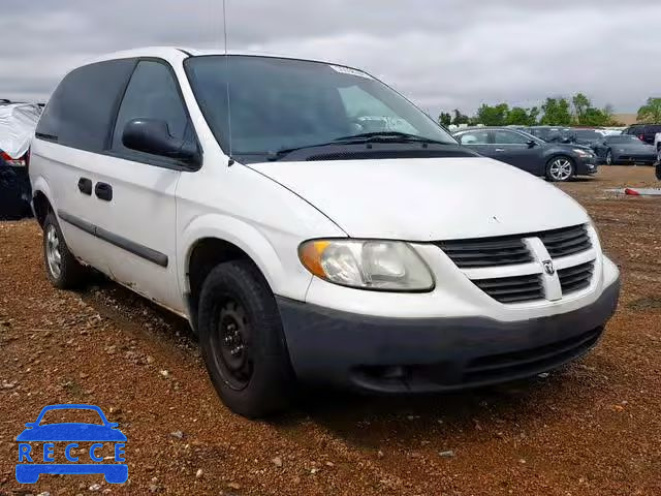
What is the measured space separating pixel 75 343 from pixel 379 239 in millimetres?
2406

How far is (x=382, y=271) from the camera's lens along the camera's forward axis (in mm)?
2545

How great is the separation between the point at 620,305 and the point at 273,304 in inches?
129

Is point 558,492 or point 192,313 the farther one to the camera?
point 192,313

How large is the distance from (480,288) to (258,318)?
36.4 inches

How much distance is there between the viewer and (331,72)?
159 inches

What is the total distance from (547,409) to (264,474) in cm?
145

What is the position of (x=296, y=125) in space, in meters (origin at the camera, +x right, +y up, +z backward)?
(-0.18, 0.64, -3.40)

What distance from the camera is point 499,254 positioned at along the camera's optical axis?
8.70ft

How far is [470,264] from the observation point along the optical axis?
259 cm

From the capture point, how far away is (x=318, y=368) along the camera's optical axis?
2.60m

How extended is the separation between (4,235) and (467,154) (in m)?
6.33

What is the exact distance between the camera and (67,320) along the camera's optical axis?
447 cm

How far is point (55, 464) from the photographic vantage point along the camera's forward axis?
8.82 ft

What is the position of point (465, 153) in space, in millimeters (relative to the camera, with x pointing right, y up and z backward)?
(759, 532, -3656)

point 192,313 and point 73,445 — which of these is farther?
point 192,313

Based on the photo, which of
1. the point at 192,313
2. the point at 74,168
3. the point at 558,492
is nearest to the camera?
the point at 558,492

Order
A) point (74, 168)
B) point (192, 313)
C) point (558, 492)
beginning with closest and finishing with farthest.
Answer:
point (558, 492)
point (192, 313)
point (74, 168)

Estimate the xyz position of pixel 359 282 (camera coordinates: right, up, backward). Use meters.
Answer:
(0.11, -0.13, -2.53)

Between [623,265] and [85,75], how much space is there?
200 inches

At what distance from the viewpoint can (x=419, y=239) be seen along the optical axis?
2557 millimetres

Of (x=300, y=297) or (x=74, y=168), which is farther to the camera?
(x=74, y=168)

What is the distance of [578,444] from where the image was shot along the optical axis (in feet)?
9.36
